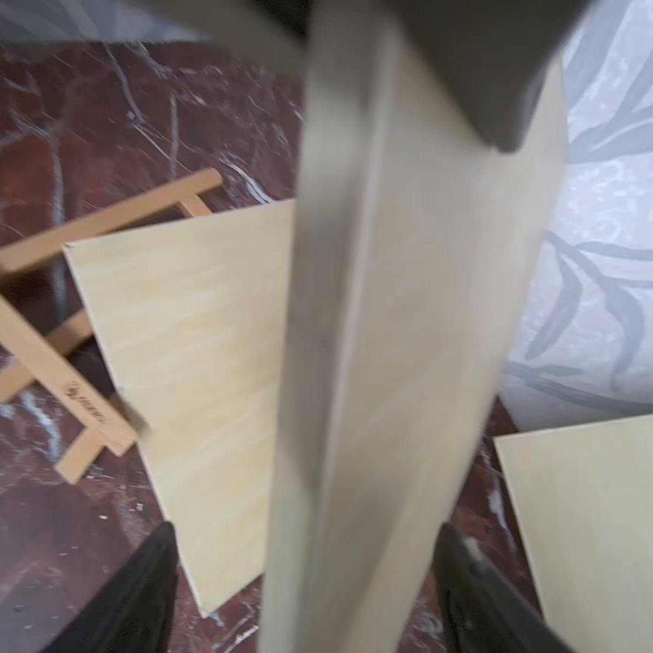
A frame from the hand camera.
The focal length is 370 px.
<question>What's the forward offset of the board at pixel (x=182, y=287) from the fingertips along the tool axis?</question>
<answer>9.4 inches</answer>
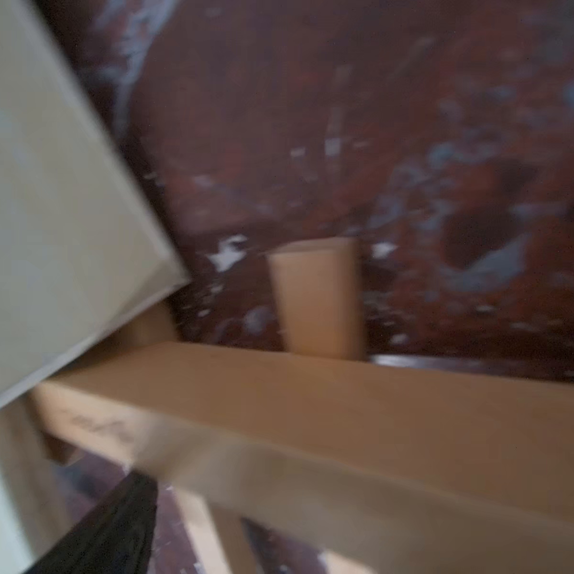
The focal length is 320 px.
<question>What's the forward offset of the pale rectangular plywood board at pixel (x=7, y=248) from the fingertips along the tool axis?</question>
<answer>0.8 inches</answer>
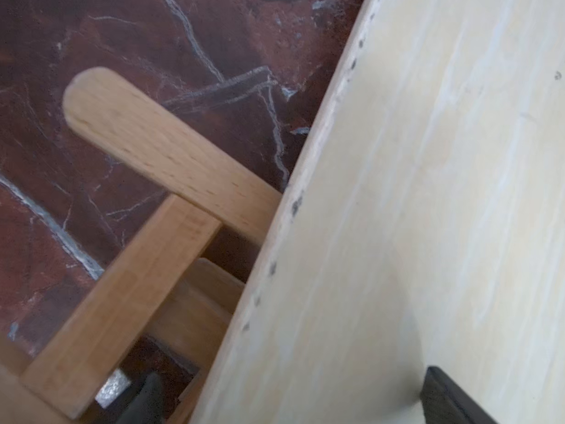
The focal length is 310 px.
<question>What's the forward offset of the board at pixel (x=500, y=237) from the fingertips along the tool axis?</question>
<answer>1.3 inches</answer>
